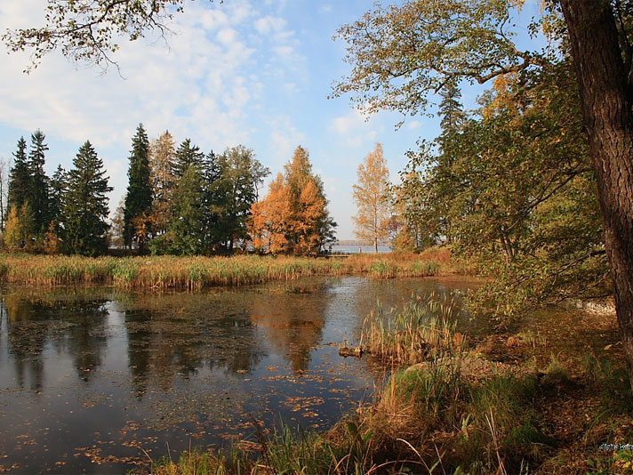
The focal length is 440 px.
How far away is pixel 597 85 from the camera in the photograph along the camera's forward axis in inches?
121

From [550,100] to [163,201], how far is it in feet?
111

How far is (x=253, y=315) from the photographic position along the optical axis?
37.8 ft

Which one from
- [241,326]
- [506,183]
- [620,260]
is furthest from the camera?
[241,326]

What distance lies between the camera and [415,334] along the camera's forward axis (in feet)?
24.5

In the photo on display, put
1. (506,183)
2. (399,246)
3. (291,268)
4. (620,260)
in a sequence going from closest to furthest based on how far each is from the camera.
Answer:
1. (620,260)
2. (506,183)
3. (291,268)
4. (399,246)

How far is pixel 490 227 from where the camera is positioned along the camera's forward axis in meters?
4.81

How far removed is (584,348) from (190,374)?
6.19 m

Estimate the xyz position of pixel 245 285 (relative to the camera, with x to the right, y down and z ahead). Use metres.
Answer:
(-2.95, 2.02, 18.12)

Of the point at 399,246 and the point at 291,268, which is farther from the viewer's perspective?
the point at 399,246

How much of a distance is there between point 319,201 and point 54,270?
19.1 meters

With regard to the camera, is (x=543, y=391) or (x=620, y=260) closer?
(x=620, y=260)

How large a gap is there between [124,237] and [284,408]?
1384 inches

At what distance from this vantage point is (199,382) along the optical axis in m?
6.26

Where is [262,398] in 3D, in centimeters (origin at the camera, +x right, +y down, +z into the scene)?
(-69, 207, 558)

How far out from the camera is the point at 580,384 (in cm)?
506

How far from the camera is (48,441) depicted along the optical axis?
432cm

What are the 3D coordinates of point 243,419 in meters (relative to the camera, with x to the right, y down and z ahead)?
(-0.82, 2.03, 4.86)

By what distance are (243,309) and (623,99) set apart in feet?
34.8

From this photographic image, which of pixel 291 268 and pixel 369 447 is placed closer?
pixel 369 447

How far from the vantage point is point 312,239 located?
3259 centimetres

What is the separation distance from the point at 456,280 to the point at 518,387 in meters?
16.3

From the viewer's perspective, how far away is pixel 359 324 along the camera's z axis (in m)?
10.4
